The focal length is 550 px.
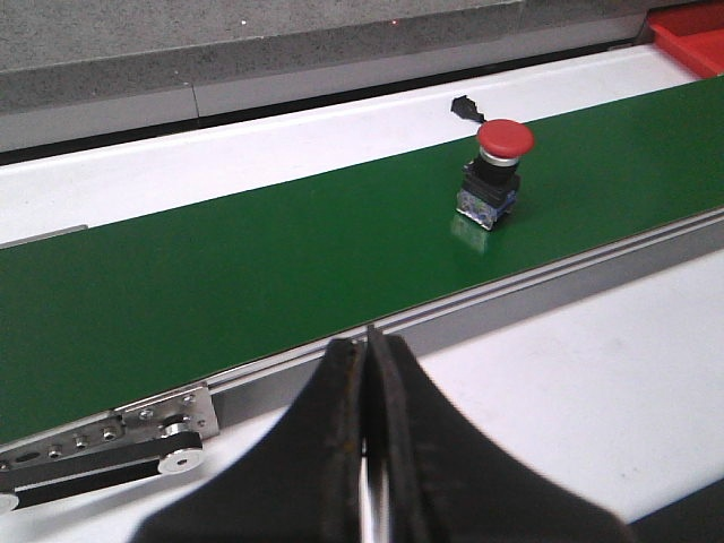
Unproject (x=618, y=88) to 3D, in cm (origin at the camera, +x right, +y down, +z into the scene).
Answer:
(30.9, -19.1, 67.6)

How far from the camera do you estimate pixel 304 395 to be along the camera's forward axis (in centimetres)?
9.2

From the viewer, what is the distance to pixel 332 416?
0.084 m

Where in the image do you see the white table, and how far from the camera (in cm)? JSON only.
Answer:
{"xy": [588, 375], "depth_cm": 41.5}

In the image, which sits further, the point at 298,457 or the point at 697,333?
the point at 697,333

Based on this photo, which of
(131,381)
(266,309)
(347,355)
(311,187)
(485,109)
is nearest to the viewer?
(347,355)

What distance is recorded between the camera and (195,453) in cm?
33.0

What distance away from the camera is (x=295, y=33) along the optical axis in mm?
546

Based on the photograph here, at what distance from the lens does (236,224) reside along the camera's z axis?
411mm

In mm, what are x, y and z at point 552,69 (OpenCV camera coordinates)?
(238, -222, 699)

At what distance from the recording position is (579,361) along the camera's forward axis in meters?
0.422

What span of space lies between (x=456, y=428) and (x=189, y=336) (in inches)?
11.56

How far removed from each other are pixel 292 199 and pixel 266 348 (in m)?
0.132

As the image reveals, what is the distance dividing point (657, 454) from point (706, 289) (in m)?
0.171

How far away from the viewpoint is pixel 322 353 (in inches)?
14.22

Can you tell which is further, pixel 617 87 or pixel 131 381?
pixel 617 87

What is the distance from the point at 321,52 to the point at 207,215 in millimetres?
247

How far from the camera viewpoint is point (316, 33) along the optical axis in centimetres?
55.3
